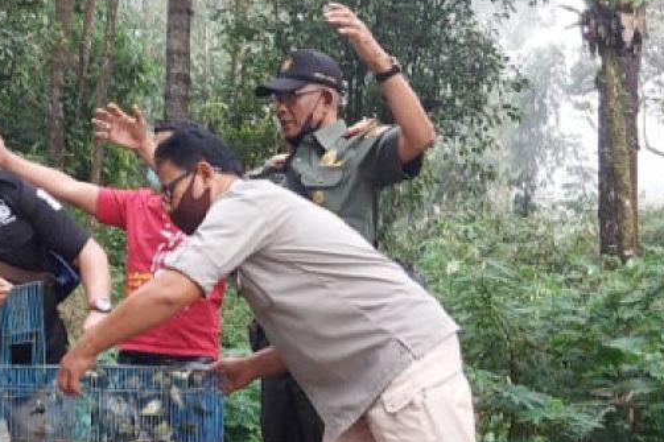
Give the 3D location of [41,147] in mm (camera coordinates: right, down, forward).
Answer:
(-4632, -1194, 20680)

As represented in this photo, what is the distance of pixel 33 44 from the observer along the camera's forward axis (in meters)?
20.3

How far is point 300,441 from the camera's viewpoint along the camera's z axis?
4.95 meters

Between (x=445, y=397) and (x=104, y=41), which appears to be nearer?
(x=445, y=397)

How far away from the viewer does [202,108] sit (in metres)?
19.7

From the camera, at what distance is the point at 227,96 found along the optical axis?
1874 centimetres

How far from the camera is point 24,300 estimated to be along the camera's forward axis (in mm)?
4774

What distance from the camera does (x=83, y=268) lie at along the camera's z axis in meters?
4.90

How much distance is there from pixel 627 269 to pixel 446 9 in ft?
35.9

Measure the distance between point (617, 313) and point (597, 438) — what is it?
866mm

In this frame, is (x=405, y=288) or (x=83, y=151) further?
(x=83, y=151)

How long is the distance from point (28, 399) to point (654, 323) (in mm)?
4123

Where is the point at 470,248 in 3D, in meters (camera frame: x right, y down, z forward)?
(1.22, 0.25, 11.90)

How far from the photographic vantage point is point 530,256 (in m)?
16.3

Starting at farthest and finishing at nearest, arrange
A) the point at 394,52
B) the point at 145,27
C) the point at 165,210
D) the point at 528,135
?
the point at 528,135
the point at 145,27
the point at 394,52
the point at 165,210

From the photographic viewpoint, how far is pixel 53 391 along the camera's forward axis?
4529mm

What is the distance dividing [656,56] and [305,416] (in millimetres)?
46292

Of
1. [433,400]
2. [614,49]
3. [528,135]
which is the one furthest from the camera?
[528,135]

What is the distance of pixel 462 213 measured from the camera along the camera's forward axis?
55.2ft

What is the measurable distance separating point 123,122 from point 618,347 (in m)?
3.26

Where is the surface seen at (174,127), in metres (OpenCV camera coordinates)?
(-0.57, -0.34, 4.79)

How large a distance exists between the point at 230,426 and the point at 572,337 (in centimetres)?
218
